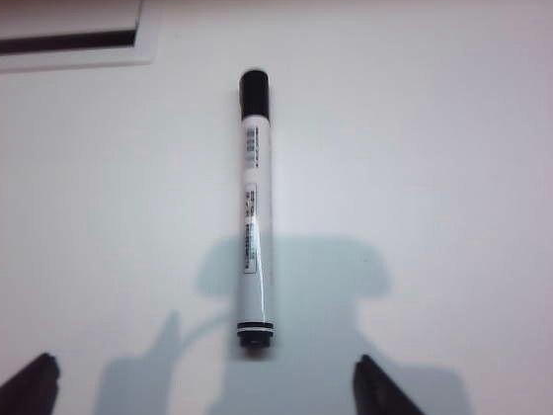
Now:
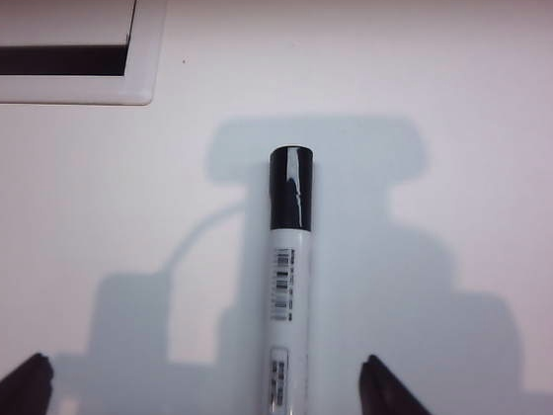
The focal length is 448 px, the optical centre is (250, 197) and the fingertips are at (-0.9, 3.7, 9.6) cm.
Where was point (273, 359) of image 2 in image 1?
[246, 192]
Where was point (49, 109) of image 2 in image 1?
[74, 72]
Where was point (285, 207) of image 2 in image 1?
[251, 104]
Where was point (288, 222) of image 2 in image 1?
[253, 112]
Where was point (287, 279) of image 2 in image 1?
[254, 144]
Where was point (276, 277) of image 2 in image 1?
[246, 144]
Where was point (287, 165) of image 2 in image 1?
[251, 80]
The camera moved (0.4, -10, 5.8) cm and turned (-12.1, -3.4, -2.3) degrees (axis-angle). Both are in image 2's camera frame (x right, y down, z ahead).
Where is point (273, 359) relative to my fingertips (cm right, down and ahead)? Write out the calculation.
Match in image 1: (246, 192)
Lens distortion: small
With the camera's turn undone = (246, 192) rotated by (12.1, 3.4, 2.3) degrees = (275, 96)
Parallax in y = 96 - 359 = -263 px
Pixels from centre = 96 - 197 = -101 px
Depth = (focal length * move down - pixels from centre * move ahead) / parallax = (448 * (-10) - (-101) * 5.8) / (-263) = (-4480 - (-585.8)) / (-263) = -3894.2 / (-263) = 14.8 cm
Right of the camera = (x - centre x) * depth / focal length = (273 - 250) * 14.8 / 448 = 0.8 cm
Down from the camera = (y - centre y) * depth / focal length = (359 - 197) * 14.8 / 448 = 5.4 cm
From the fingertips = (right, down, depth) - fingertips = (0.8, 5.4, 14.8) - (-0.9, 3.7, 9.6) = (1.7, 1.7, 5.2) cm
Would closing now pinch that exact spot? no
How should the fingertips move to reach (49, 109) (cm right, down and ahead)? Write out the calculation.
Match in image 1: (74, 72)
Lens distortion: small
With the camera's turn undone = (74, 72) rotated by (12.1, 3.4, 2.3) degrees = (98, -41)
Parallax in y = -41 - 109 = -150 px
Pixels from centre = -41 - 197 = -238 px
Depth = (focal length * move down - pixels from centre * move ahead) / parallax = (448 * (-10) - (-238) * 5.8) / (-150) = (-4480 - (-1380.4)) / (-150) = -3099.6 / (-150) = 20.7 cm
Right of the camera = (x - centre x) * depth / focal length = (49 - 250) * 20.7 / 448 = -9.3 cm
Down from the camera = (y - centre y) * depth / focal length = (109 - 197) * 20.7 / 448 = -4.1 cm
From the fingertips = (right, down, depth) - fingertips = (-9.3, -4.1, 20.7) - (-0.9, 3.7, 9.6) = (-8.4, -7.8, 11.1) cm
Would closing now pinch that exact spot? no
